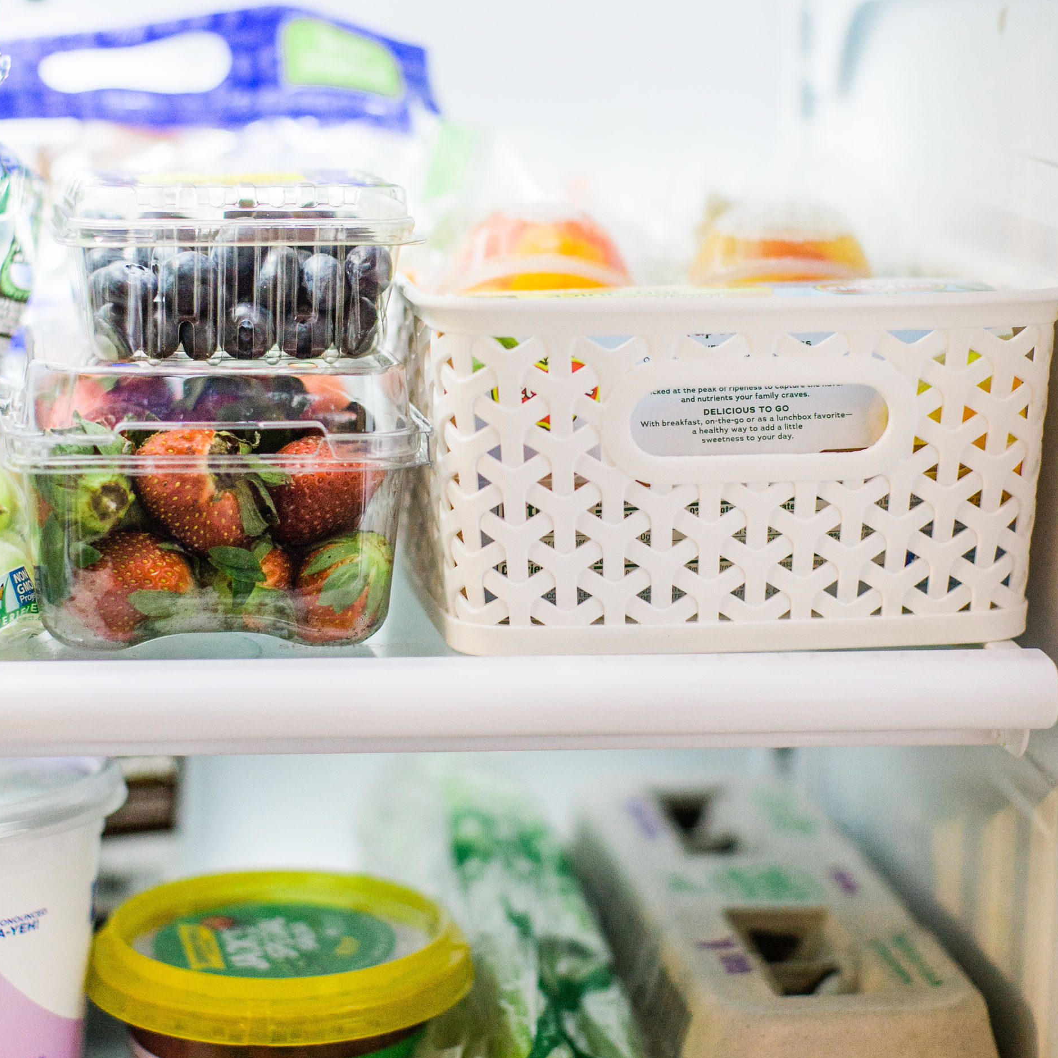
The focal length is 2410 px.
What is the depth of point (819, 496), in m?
0.724
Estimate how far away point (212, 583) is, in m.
0.707
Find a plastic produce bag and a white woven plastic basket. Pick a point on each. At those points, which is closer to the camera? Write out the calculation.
Plastic produce bag: at (510, 1050), depth ≈ 78.8 cm
White woven plastic basket: at (726, 469), depth ≈ 71.3 cm
Compare the depths: 71.3 < 78.8
Answer: white woven plastic basket
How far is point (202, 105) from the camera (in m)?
0.879
